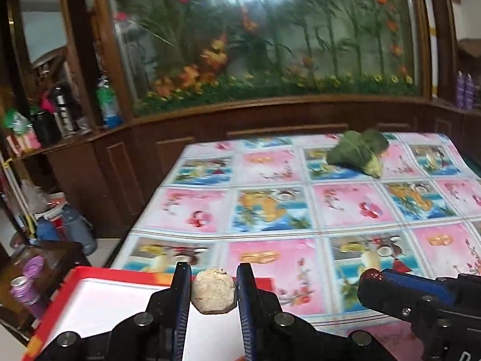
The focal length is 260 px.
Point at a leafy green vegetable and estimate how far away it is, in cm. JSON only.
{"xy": [356, 156], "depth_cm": 45.8}
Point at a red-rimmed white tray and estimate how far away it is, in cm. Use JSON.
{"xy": [116, 304], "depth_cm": 28.8}
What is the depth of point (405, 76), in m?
1.035
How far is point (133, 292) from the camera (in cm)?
30.5
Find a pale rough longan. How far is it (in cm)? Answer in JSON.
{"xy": [214, 290], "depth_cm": 11.2}
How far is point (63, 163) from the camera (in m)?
1.431
